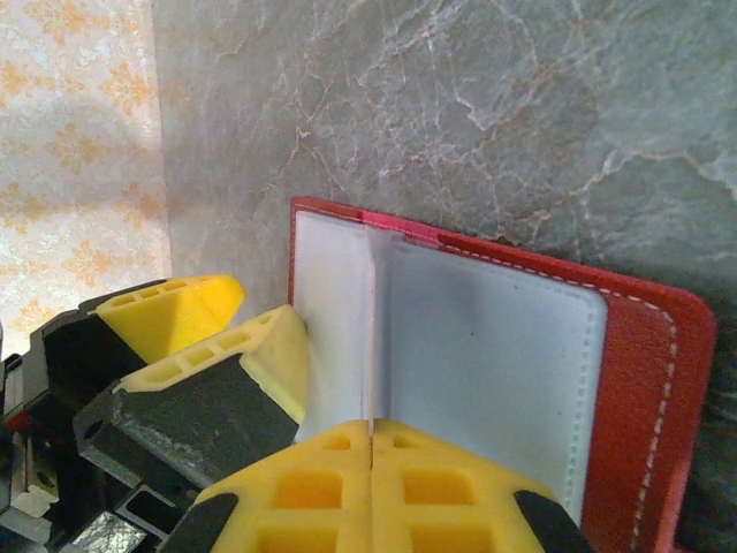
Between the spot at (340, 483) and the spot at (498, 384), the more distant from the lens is the spot at (498, 384).
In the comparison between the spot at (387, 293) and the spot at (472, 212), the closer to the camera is the spot at (472, 212).
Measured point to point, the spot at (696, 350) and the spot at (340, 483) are 56 mm apart.
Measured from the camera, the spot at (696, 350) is 64 mm away.
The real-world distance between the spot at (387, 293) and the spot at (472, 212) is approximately 36 mm.
